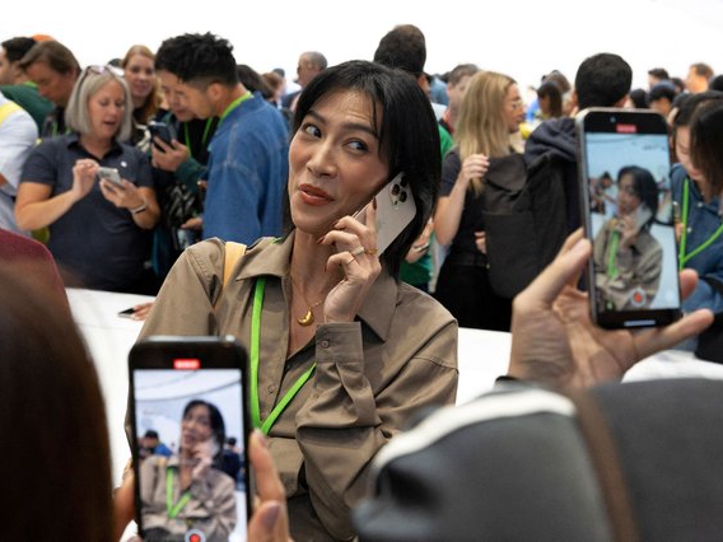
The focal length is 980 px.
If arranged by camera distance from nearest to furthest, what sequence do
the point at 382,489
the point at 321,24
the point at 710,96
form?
1. the point at 382,489
2. the point at 710,96
3. the point at 321,24

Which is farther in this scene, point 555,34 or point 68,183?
point 555,34

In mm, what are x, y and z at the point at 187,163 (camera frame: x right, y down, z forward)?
(-712, -441, 3987)

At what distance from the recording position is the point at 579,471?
1.82 feet

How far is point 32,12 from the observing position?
1142cm

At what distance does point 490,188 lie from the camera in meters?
3.83

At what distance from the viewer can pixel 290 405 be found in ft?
5.57

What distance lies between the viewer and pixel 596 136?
1217 millimetres

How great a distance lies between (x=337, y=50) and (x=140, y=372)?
13.8 meters

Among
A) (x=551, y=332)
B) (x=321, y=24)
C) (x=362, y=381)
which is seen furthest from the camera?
(x=321, y=24)

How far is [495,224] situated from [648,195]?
2.53 m

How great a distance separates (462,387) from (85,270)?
1.82 meters

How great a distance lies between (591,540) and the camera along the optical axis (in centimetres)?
55

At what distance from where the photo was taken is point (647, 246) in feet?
3.91

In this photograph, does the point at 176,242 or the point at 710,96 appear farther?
the point at 176,242

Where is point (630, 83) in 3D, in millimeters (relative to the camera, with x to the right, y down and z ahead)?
(1095, -764, 3984)

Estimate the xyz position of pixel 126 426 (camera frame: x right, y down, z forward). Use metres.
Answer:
(-0.40, 0.26, 1.64)

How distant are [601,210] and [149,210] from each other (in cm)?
304

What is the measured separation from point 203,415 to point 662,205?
2.03 feet

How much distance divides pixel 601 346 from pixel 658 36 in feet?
52.1

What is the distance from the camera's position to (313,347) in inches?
69.6

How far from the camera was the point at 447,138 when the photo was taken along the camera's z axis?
4412 mm
